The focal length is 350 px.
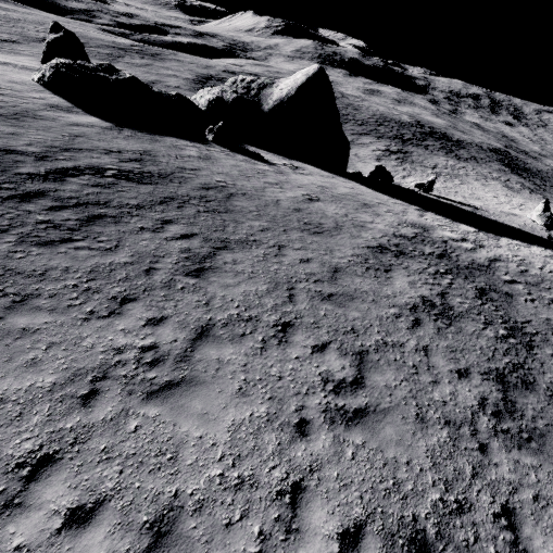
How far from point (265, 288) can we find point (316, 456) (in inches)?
198

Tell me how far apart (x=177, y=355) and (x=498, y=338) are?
1006 centimetres

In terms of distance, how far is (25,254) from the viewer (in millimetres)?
8902

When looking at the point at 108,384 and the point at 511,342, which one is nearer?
the point at 108,384

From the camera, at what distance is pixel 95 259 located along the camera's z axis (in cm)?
947

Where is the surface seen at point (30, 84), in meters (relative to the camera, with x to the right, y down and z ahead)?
(-14.90, -11.64, 20.87)

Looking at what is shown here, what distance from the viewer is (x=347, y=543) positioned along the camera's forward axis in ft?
18.0

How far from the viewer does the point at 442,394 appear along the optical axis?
8716 mm

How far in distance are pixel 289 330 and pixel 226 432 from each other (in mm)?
3358

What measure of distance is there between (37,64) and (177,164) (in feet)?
121

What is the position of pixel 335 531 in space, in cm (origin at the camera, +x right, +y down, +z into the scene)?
(94, 413, 557)

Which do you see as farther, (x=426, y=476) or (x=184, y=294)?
(x=184, y=294)

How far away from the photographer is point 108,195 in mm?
12366

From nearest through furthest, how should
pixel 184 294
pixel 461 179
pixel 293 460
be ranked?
pixel 293 460 < pixel 184 294 < pixel 461 179

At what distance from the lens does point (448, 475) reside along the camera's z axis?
6.93 metres

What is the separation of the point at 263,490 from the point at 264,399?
1803 mm

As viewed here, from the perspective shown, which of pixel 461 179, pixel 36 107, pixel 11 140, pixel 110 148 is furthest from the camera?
pixel 461 179

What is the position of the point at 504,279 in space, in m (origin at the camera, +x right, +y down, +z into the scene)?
(9.85, 0.15, 15.34)

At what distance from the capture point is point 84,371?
22.1ft

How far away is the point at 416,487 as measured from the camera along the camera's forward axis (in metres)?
6.55

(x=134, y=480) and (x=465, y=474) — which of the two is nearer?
(x=134, y=480)

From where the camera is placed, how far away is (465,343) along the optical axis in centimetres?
1069

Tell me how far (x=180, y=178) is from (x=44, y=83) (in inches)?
552
